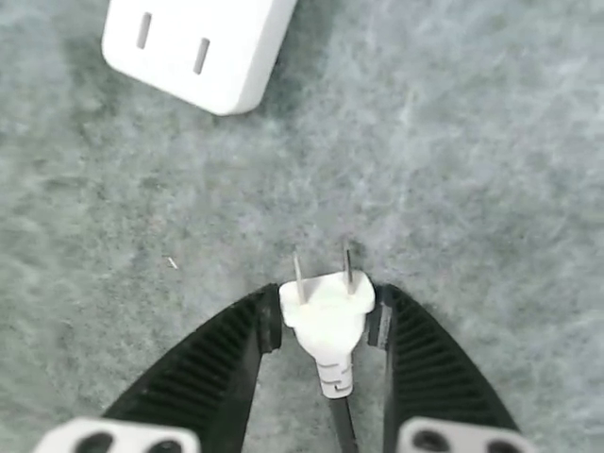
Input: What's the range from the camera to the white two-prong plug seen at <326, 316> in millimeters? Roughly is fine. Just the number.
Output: 110
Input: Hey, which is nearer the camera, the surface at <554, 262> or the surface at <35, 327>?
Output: surface at <554, 262>
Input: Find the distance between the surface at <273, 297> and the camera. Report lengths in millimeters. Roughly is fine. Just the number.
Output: 116
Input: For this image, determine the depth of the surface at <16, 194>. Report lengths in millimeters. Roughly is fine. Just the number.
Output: 122
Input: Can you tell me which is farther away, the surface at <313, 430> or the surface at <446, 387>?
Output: surface at <313, 430>
